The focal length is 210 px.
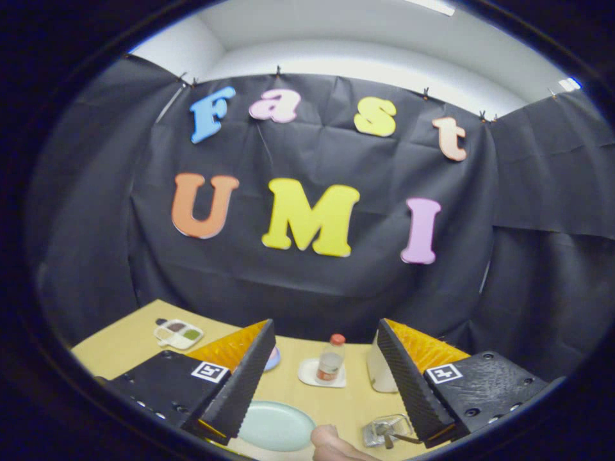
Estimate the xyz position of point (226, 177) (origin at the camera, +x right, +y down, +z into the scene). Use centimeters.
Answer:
(-35.1, -26.0, 80.8)

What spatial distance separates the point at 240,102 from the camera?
0.80m

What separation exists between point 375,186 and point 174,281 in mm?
1040

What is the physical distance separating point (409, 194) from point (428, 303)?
57.6 centimetres

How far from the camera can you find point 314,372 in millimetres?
477

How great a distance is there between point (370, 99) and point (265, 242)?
924mm

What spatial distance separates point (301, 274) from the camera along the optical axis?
2.630ft

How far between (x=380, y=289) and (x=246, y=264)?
557 millimetres

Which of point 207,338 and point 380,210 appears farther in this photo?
point 380,210

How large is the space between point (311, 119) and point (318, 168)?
0.28 metres

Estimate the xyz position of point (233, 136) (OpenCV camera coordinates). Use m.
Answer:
(-0.350, -0.490, 0.805)

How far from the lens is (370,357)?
0.52 metres

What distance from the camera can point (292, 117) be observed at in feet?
2.62

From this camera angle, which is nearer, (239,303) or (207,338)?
(207,338)

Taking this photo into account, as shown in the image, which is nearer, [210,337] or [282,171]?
[210,337]

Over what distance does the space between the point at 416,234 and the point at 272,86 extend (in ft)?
3.59

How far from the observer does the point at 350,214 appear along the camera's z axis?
0.79 meters

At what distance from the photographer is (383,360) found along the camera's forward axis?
0.41 m

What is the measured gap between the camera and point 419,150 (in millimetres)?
762

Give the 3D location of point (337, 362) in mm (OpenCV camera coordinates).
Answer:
(60, 359, 387)

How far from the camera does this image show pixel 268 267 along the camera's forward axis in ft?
2.65
